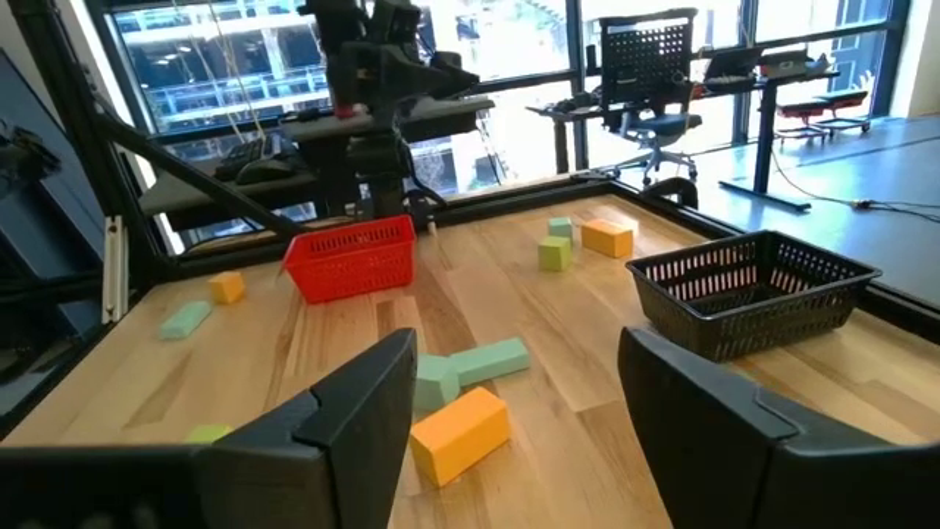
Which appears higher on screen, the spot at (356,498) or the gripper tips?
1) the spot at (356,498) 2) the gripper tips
2
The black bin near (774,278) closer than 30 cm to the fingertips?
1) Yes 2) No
2
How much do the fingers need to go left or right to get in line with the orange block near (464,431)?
Left by 2.0 cm
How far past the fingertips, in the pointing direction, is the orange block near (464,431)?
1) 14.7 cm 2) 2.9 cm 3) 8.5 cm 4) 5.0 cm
1
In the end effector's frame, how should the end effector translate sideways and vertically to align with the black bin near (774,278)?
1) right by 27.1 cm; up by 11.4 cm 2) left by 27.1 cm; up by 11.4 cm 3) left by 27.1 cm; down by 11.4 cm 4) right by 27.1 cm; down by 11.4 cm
4
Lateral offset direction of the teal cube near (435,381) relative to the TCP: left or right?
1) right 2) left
2
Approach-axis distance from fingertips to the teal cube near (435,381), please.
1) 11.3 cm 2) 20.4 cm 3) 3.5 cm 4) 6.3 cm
2
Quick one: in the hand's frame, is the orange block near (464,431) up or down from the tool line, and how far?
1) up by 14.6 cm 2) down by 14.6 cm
2
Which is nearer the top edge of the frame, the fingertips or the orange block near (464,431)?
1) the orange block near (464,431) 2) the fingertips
2
